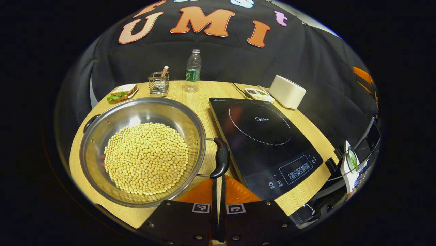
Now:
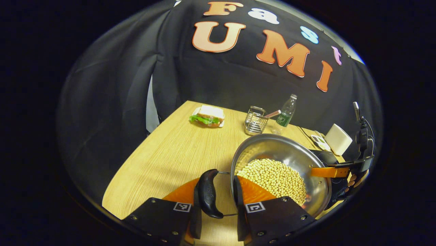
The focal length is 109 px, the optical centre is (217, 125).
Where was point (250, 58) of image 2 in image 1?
[165, 35]
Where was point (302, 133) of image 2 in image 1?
[235, 88]
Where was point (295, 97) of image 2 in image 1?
[197, 51]
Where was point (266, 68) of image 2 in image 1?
[182, 38]
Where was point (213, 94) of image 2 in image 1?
[139, 75]
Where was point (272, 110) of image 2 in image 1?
hidden
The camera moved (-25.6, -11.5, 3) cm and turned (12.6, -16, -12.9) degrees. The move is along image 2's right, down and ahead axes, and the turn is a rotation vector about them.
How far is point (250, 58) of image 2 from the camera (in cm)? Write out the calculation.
Match in image 1: (165, 35)
Lens distortion: too large to triangulate
Estimated depth ≈ 52.2 cm
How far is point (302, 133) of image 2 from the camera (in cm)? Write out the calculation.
Match in image 1: (235, 88)
Lens distortion: too large to triangulate
Estimated depth ≈ 53.5 cm
